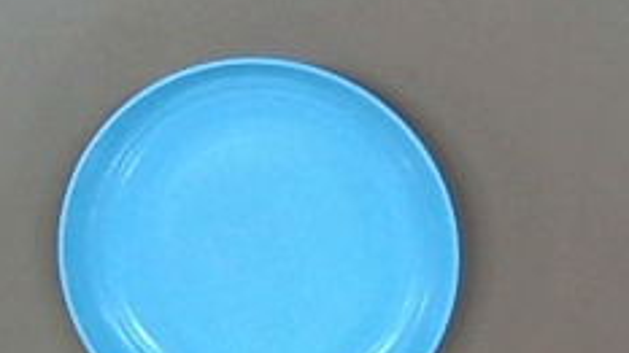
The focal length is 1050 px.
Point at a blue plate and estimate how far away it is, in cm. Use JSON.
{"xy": [260, 254], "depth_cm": 54.0}
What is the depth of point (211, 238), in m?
0.538
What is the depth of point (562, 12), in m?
0.518
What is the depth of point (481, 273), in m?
0.546
